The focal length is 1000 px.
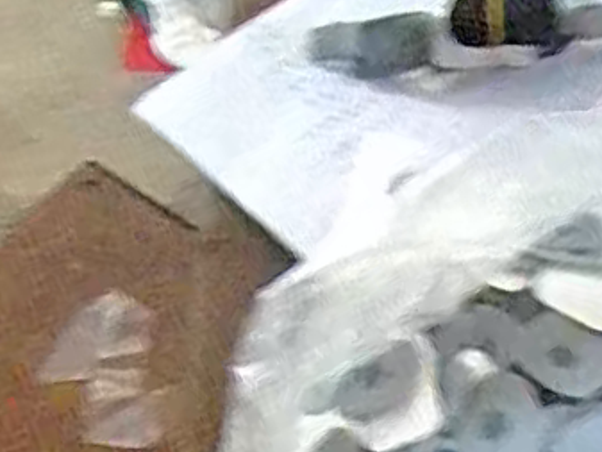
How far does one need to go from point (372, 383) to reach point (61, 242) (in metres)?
0.409

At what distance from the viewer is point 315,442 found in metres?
0.404

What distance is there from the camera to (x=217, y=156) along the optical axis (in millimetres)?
515

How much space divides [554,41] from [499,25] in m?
0.033

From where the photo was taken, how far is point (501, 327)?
39.1cm

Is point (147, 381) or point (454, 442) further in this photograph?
point (147, 381)

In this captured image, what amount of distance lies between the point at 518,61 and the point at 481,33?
0.082 ft

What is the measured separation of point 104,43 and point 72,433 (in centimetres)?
81.2

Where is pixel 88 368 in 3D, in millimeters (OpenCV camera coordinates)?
(-141, 95, 704)

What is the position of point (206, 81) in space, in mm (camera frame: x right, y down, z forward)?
(-50, -78, 543)

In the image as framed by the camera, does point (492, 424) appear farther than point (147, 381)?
No

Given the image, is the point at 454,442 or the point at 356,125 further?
the point at 356,125

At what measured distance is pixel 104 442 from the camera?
67.3 centimetres

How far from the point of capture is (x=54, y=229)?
764 mm

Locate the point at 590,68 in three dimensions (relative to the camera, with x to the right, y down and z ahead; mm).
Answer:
(150, -81, 503)

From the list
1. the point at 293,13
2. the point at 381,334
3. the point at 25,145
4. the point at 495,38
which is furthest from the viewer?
the point at 25,145

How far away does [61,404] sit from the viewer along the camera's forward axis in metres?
0.693

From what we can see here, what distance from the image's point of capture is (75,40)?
1416 millimetres

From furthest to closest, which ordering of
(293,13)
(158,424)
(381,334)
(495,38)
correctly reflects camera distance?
(158,424) > (293,13) > (495,38) > (381,334)

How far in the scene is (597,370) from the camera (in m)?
0.369

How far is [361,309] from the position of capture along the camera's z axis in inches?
15.63

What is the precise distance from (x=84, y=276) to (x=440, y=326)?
40.2 centimetres

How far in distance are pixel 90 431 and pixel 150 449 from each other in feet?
0.142
